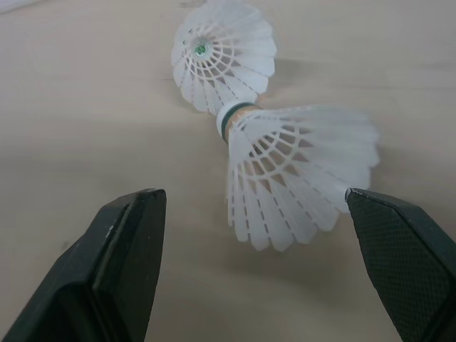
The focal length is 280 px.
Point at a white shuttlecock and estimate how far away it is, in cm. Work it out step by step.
Position in the image: (224, 50)
Opposite edges: (172, 57), (273, 57)
Size in the image = 273 - 172 = 101 px
True size: about 6.3 cm
Depth = focal length * true size / size in the image = 280 * 6.3 / 101 = 17.5 cm
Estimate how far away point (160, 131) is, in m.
0.160
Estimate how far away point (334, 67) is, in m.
0.184
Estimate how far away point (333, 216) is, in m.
0.109
